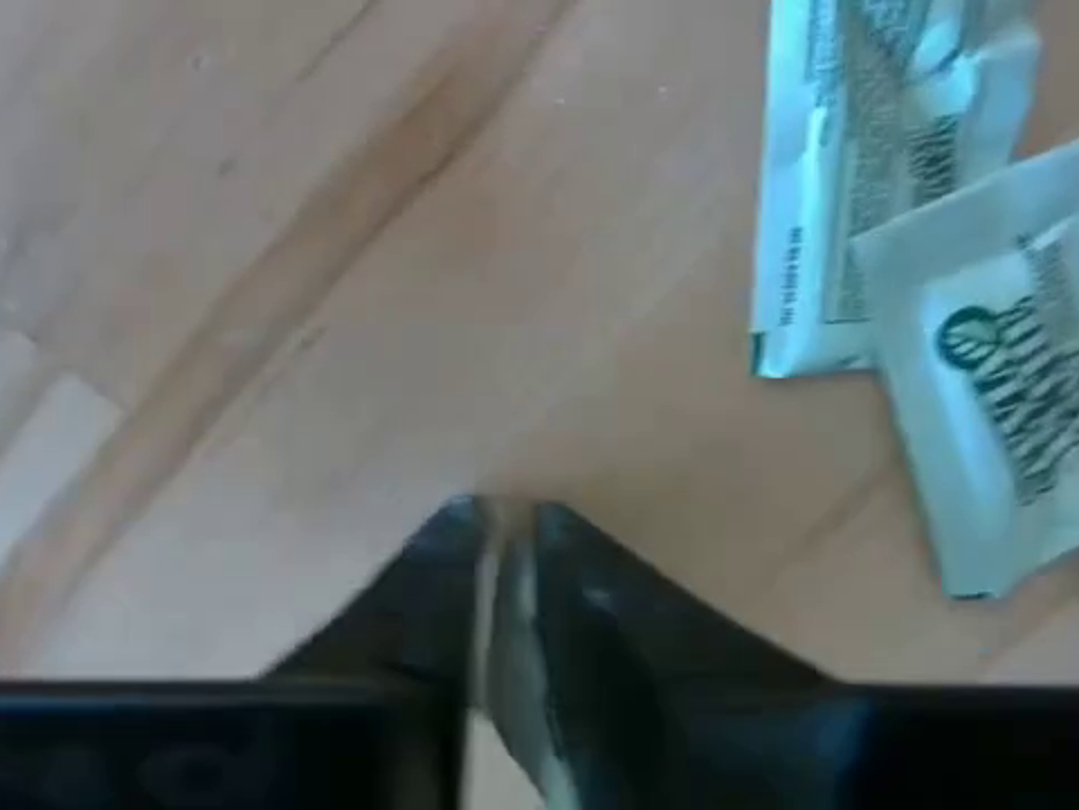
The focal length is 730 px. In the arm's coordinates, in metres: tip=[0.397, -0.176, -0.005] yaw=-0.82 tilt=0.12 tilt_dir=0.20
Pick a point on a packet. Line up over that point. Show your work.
Packet: pixel (1005, 280)
Going straight down, the gripper lands at: (510, 540)
Error right in the picture ≈ 0.059 m
Error up in the picture ≈ 0.040 m
Picture right, in the arm's axes = (cos(yaw), sin(yaw)) = (cos(-0.82), sin(-0.82)) = (0.682, -0.731)
Picture up, in the arm's axes = (-sin(yaw), cos(yaw)) = (0.731, 0.682)
Move = error right × picture right + error up × picture up = 0.059 × (0.682, -0.731) + 0.040 × (0.731, 0.682) = (0.069, -0.016) m
New position = tip + move = (0.397, -0.176) + (0.069, -0.016) = (0.466, -0.192) m
Length of the move = √(0.069² + (-0.016)²) = 0.071 m
Already lined up (within 0.02 m)? 0.071 ≥ 0.02, so no
